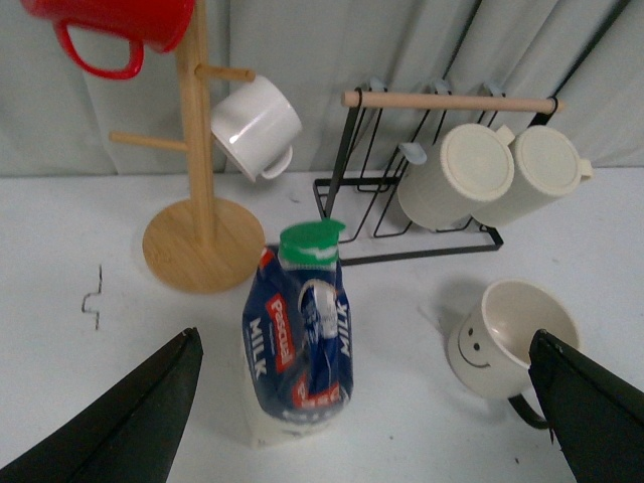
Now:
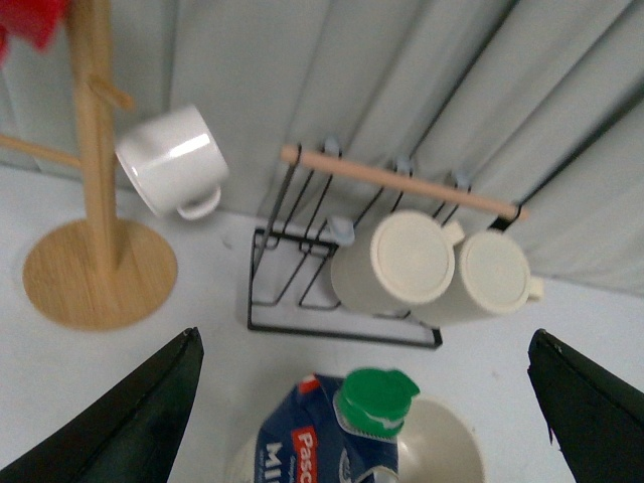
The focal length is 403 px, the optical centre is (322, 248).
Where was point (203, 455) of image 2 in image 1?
hidden
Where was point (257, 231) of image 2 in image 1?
[317, 183]
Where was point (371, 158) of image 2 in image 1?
[411, 88]
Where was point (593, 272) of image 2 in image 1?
[624, 151]
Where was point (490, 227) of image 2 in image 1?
[530, 125]
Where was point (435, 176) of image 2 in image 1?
[469, 92]
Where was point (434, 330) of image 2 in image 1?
[492, 233]
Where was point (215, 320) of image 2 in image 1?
hidden
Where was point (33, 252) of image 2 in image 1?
[145, 239]
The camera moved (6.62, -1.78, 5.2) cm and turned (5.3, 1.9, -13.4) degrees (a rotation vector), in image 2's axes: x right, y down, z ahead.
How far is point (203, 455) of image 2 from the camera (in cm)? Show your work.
Match in image 1: hidden, so can't triangulate
Depth by eye ≈ 32.2 cm
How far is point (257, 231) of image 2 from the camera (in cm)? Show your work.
Match in image 1: (317, 183)
Lens distortion: small
Corrected for the turn = (317, 183) rotated by (-5.3, -1.9, 13.4) degrees = (315, 219)
Shift in x = 315 - 257 = 58 px
Pixels from centre = 315 - 322 = -7 px
Depth = (focal length × move right - pixels from centre × move ahead) / shift = (403 × 6.62 - (-7) × 5.2) / 58 = (2667.86 - (-36.4)) / 58 = 2704.26 / 58 = 46.6 cm
